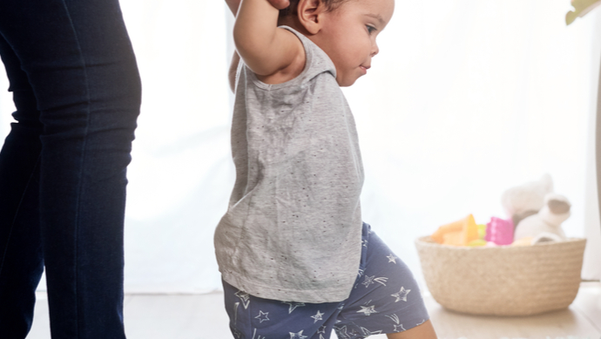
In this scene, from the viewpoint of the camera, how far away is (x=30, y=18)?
2.44 feet

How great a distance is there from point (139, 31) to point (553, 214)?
128 centimetres

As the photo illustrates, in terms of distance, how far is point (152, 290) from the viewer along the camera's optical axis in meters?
2.17

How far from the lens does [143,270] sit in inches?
85.8

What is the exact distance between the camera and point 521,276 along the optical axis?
1.73 meters

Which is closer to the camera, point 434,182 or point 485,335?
point 485,335

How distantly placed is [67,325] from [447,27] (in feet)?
5.27

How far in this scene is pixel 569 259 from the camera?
1770mm

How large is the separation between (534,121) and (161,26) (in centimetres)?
113

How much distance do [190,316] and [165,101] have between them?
667mm

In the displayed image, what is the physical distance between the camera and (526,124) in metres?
2.09

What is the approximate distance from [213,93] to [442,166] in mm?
715

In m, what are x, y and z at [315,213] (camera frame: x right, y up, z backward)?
(0.02, -0.05, -0.88)

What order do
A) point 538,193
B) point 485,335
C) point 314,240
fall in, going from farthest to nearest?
point 538,193
point 485,335
point 314,240

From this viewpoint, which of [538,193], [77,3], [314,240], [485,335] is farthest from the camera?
[538,193]

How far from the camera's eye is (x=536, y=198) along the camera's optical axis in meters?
1.93

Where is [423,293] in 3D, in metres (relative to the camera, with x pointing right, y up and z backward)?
(0.36, -0.37, -2.09)

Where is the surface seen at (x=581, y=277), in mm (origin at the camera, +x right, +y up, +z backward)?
(768, -295, -1921)

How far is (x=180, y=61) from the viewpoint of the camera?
2158mm

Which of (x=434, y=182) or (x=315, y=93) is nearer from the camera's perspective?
(x=315, y=93)

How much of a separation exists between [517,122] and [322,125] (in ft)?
4.46

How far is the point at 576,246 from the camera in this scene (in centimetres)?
177
